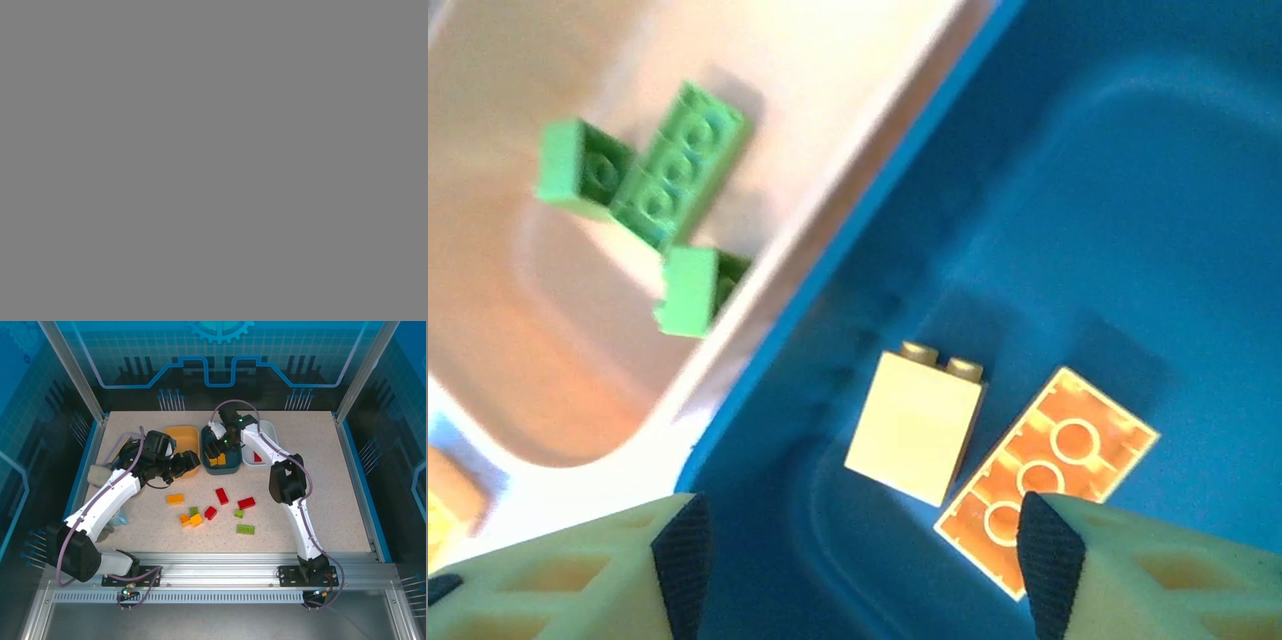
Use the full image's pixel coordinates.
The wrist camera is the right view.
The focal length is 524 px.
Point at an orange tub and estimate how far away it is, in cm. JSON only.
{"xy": [563, 347], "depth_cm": 22.3}
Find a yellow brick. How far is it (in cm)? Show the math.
Location: (915, 427)
Edges: (892, 486), (935, 367)
Apparent size = √((935 - 892)² + (486 - 367)²) = 127 px
Actual size ≈ 3.8 cm
Distance from the camera = focal length · actual size / apparent size = 524 · 3.8 / 127 = 15.7 cm
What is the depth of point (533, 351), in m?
0.21
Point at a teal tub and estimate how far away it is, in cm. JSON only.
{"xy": [1122, 200], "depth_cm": 17.1}
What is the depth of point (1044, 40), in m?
0.14
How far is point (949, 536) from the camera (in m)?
0.16
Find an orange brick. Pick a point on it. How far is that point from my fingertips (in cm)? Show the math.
Where the fingertips would meet: at (864, 519), depth ≈ 9.3 cm
Orange brick: at (1049, 472), depth ≈ 15.3 cm
Ahead = object depth - fingertip depth = 15.3 - 9.3 = 6.0 cm
Right of the fingertips ≈ 5.5 cm
Down from the fingertips ≈ 0.9 cm
Total distance = √(ahead² + right² + down²) = √(6.0² + 5.5² + 0.9²) = 8.2 cm
